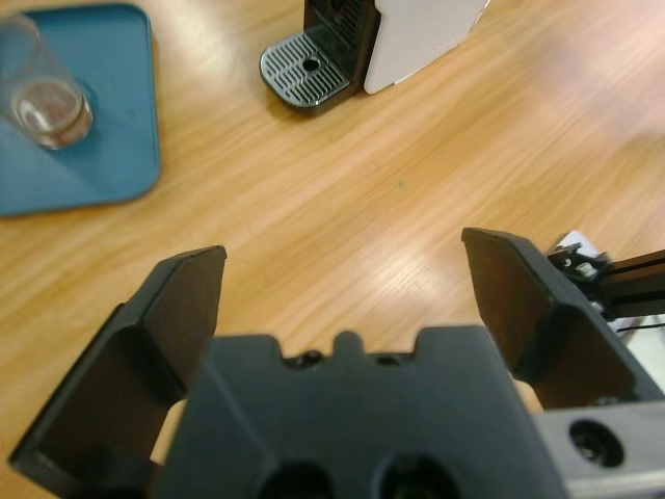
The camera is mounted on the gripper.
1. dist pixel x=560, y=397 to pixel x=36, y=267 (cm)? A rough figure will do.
approx. 38 cm
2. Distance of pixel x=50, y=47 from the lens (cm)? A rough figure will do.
approx. 32 cm
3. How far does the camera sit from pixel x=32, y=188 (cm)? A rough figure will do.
approx. 28 cm
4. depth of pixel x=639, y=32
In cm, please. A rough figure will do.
approx. 48 cm
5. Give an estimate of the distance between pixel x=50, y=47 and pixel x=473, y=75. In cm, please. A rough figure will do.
approx. 49 cm
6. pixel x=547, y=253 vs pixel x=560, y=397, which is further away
pixel x=547, y=253
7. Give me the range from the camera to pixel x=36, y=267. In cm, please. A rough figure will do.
approx. 27 cm
